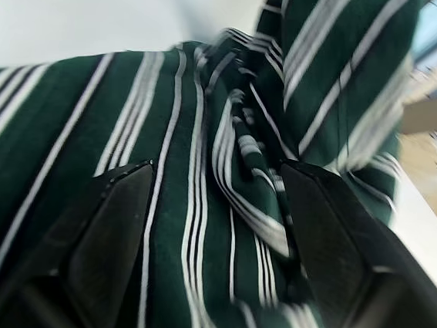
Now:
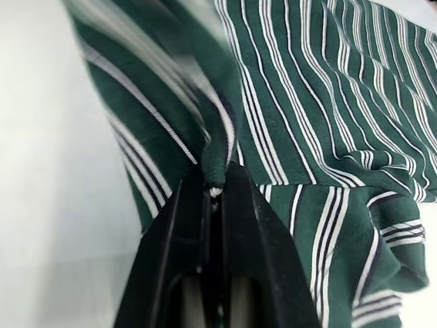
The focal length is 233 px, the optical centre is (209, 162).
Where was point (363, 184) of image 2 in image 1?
out of view
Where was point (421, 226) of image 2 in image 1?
out of view
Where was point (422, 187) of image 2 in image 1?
out of view
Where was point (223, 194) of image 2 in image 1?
on the gripper
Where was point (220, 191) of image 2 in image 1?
moved
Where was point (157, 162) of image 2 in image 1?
moved
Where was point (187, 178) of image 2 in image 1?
on the gripper
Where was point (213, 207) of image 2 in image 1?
on the gripper
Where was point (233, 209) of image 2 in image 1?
on the gripper
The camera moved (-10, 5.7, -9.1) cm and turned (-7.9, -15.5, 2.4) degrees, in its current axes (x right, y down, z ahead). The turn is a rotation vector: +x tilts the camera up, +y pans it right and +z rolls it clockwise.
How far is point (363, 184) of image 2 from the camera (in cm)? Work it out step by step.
Same point in image 1: out of view, so can't triangulate
Depth ~ 13.7 cm
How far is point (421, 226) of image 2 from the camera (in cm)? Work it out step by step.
Same point in image 1: out of view, so can't triangulate
Depth ~ 13.4 cm
